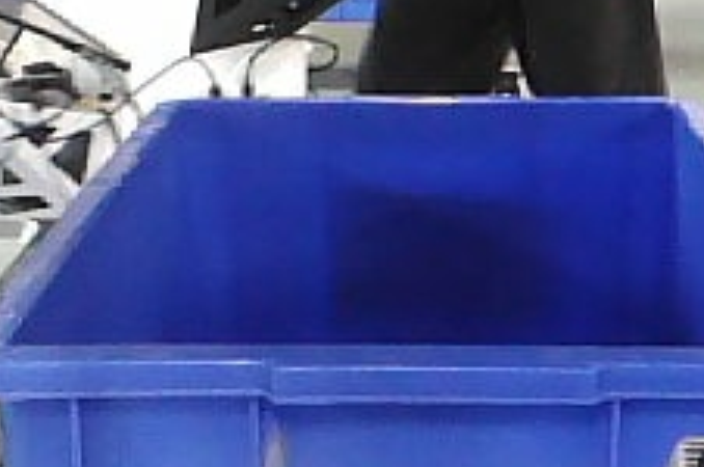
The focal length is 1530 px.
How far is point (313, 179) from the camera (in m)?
1.012
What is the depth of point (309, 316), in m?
1.041
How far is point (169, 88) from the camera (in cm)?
179.7
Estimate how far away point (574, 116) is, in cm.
100.4
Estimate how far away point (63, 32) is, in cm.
194.2
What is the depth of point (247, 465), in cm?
58.7
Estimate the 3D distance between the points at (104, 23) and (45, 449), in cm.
136.1
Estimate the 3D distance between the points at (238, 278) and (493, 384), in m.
0.497
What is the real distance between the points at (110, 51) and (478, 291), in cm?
96.4
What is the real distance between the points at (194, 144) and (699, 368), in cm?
52.5
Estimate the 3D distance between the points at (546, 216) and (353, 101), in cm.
14.9
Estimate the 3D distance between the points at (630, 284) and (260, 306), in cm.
25.1
